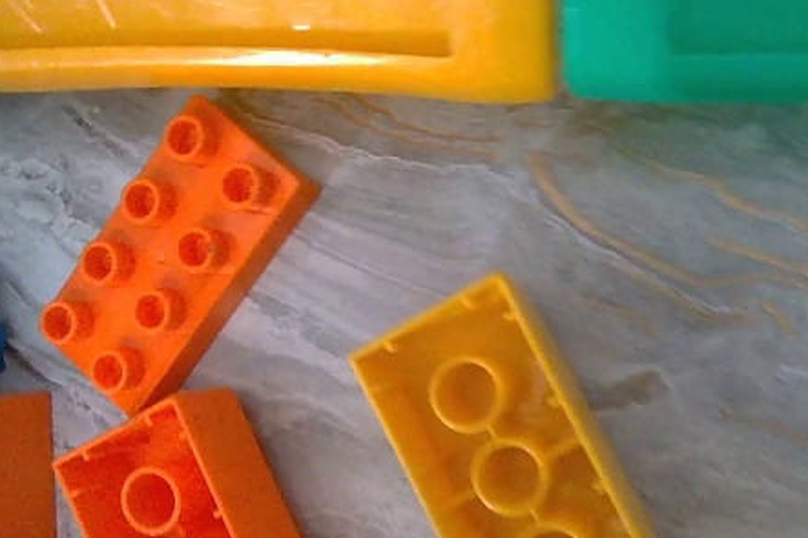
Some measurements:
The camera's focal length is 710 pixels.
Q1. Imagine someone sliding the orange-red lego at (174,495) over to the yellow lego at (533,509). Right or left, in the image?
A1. right

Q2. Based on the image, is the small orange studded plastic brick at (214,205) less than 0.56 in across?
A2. No.

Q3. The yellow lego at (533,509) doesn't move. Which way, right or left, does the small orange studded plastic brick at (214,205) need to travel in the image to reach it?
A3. right

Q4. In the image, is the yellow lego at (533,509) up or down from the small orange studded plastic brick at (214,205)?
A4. down

